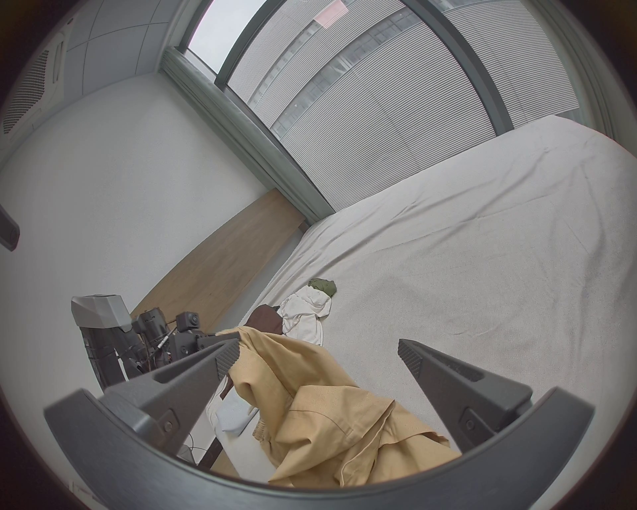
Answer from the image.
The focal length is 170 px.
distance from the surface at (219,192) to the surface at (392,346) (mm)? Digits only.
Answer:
1379
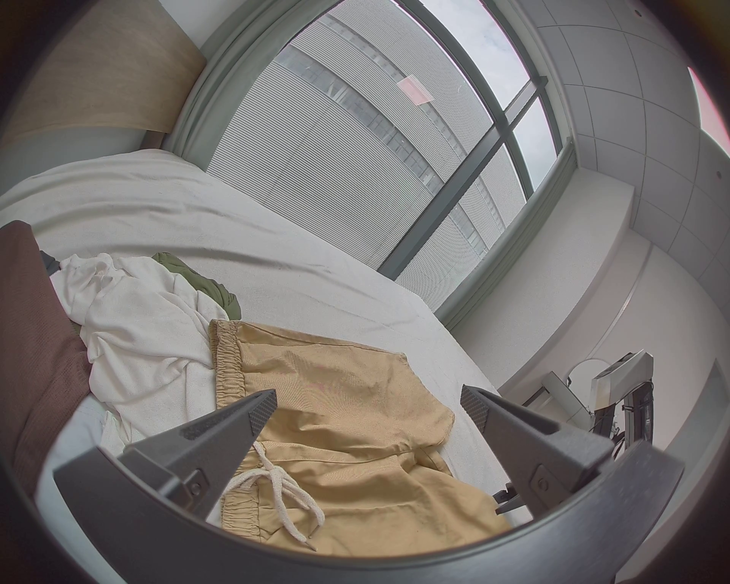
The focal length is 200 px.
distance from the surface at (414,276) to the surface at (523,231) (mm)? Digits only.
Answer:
1232
